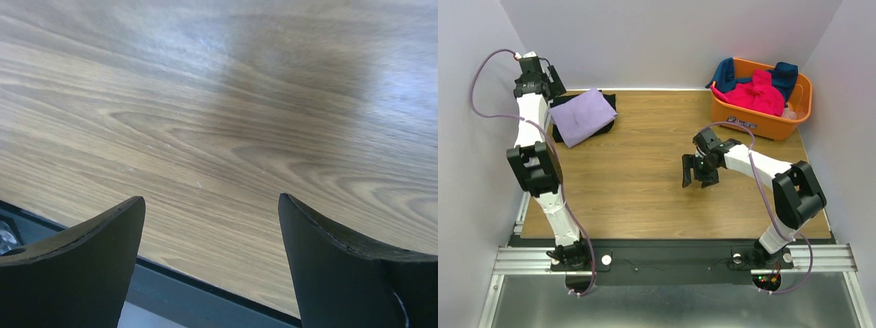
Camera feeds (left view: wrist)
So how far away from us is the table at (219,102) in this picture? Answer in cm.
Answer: 15.5
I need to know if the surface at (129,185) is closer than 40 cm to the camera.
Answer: Yes
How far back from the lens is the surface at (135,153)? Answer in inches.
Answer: 8.0
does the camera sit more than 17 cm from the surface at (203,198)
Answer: Yes
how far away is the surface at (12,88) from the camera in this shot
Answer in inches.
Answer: 8.1
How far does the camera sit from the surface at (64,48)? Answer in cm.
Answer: 16.7
